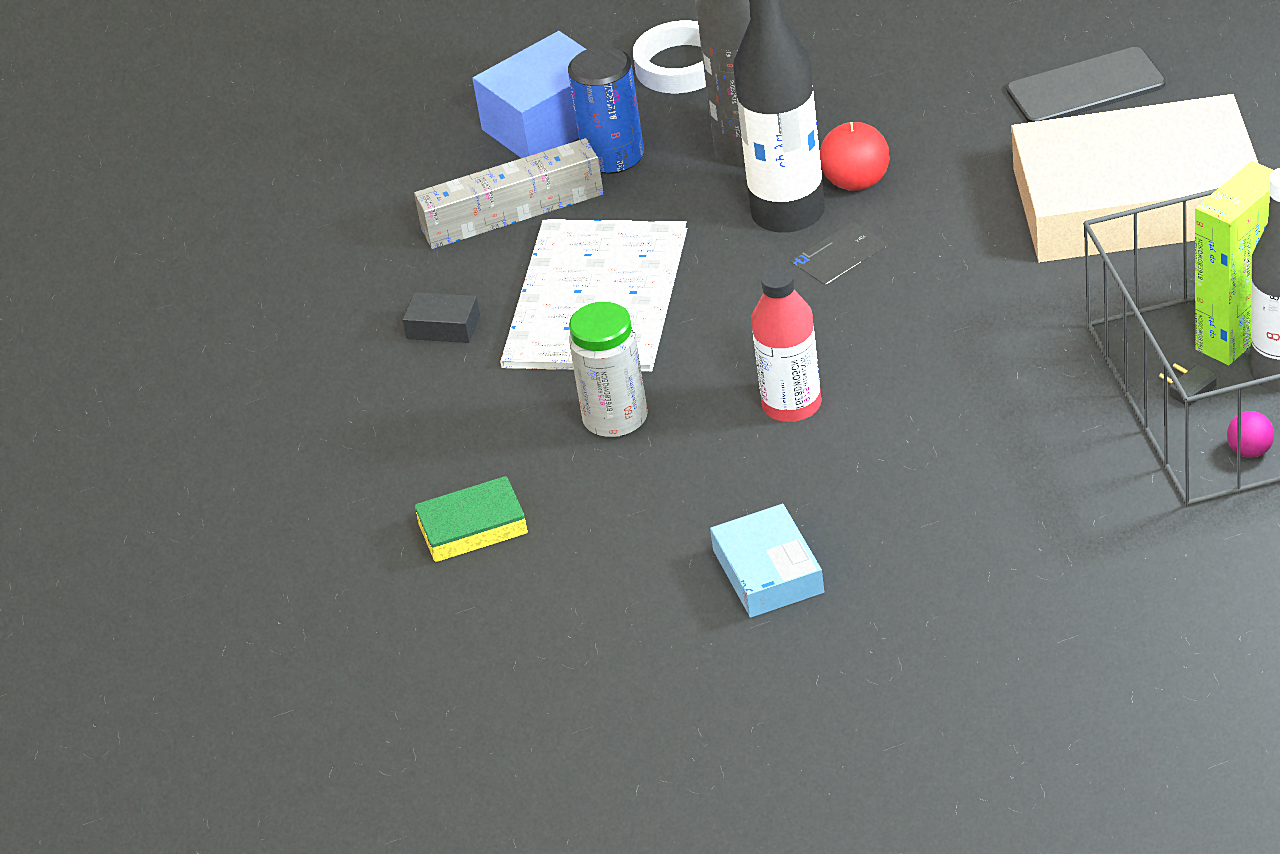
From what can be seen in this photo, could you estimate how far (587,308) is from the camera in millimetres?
3075

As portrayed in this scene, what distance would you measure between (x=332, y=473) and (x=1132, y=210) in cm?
79.9

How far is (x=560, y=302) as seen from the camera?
3268 mm

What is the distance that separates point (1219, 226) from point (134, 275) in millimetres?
1129

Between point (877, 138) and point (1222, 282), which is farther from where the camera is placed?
point (877, 138)

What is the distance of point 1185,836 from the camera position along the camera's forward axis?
8.799 ft

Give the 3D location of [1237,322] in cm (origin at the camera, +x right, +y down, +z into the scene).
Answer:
(56.1, -9.8, 307.3)

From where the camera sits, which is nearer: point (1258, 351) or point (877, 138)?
point (1258, 351)

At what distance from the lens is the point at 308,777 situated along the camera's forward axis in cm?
284.5

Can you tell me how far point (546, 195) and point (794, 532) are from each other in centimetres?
58.9

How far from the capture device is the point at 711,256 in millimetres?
3309

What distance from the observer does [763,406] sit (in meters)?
3.123

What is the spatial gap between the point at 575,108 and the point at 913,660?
2.663 ft

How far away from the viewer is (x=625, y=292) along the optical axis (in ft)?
10.721

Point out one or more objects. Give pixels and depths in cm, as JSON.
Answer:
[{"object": "box", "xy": [1228, 261], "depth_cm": 301.2}, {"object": "can", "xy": [607, 107], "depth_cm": 336.8}]

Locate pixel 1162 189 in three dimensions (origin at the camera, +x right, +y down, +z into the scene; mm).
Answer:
(513, -233, 3211)

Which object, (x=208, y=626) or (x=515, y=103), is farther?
(x=515, y=103)

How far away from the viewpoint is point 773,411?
3.110 metres
